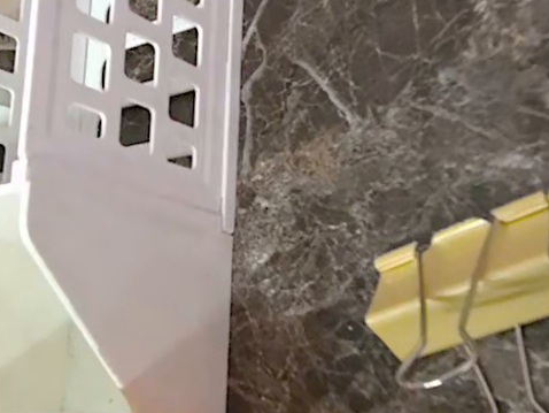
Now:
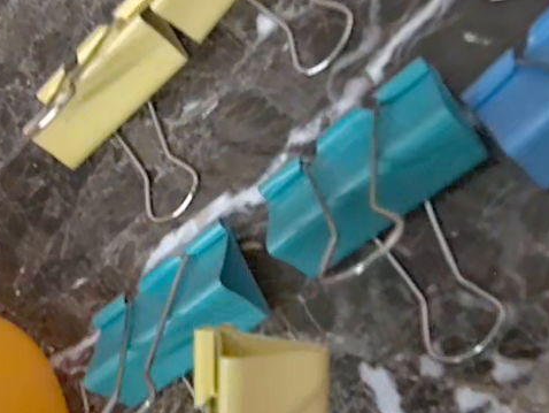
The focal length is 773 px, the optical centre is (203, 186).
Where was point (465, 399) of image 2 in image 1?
out of view
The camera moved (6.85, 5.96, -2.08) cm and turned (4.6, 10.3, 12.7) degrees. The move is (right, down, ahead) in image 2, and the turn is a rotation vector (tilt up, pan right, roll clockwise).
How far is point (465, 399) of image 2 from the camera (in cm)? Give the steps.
In image 1: out of view, so can't triangulate
Estimated depth ≈ 17.6 cm
